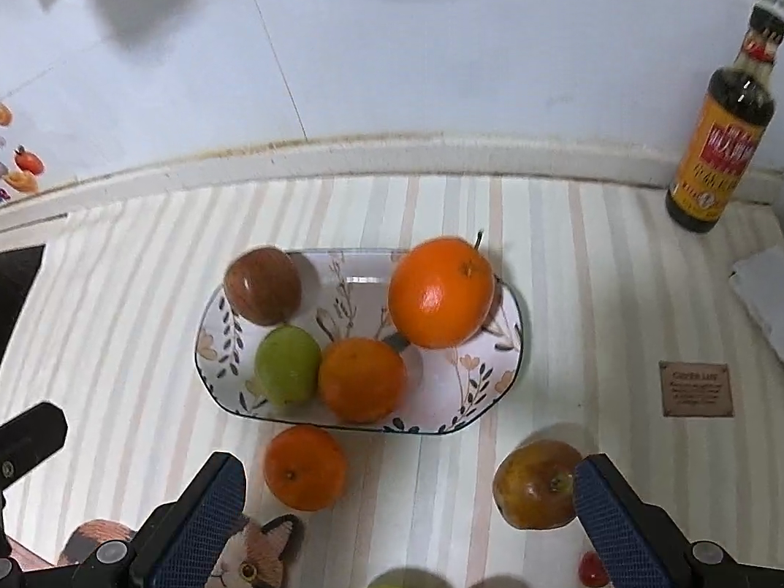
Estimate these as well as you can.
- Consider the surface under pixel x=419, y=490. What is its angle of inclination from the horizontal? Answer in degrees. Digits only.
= 0
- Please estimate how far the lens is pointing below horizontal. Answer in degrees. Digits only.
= 58
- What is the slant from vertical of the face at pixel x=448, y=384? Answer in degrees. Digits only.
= 83
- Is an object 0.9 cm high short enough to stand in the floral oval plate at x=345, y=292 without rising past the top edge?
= yes
